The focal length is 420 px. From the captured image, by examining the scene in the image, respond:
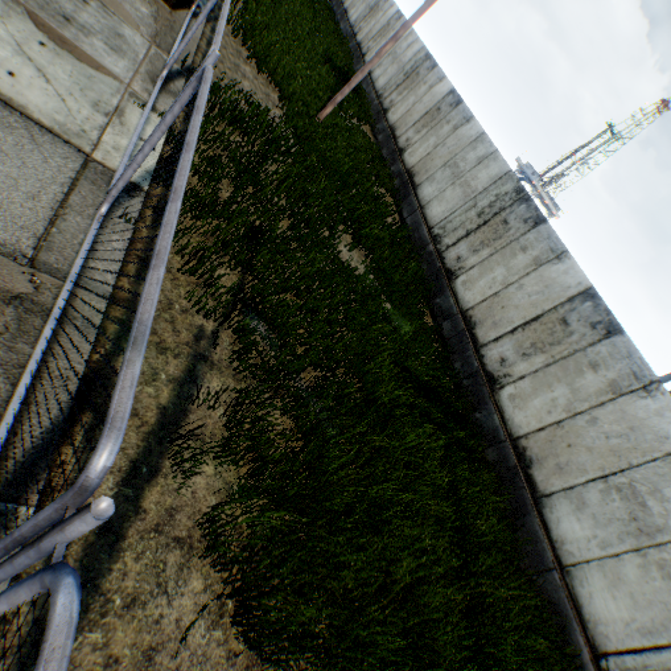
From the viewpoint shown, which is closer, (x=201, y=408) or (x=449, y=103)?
(x=201, y=408)

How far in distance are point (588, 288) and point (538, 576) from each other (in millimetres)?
5895

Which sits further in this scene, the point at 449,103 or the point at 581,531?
the point at 449,103

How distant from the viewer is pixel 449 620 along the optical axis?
5.47 metres

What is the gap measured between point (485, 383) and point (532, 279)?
9.34 feet

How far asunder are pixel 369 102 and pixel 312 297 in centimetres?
1697

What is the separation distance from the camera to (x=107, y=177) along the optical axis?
5042 millimetres

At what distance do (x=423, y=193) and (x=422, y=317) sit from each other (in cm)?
595

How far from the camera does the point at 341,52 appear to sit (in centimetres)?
2139

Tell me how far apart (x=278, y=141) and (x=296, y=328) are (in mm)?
5075

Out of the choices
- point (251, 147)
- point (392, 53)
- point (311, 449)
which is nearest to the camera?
point (311, 449)

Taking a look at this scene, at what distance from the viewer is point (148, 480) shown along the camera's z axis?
12.6 ft

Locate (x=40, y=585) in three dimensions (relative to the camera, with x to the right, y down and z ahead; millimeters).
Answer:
(-852, 720, 1253)

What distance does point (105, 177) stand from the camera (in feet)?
16.4

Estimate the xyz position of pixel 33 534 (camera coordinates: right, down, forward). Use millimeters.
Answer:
(-1085, 711, 1554)

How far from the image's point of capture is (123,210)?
4967mm

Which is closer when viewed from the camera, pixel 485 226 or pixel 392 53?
pixel 485 226

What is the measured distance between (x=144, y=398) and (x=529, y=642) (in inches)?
255

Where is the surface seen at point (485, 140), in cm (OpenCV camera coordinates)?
(490, -639, 1356)

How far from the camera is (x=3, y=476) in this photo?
2.93 m

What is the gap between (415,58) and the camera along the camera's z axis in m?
19.2

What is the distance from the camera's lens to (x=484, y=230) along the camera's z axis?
1203 cm

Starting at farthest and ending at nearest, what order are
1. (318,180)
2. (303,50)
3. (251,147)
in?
(303,50)
(318,180)
(251,147)
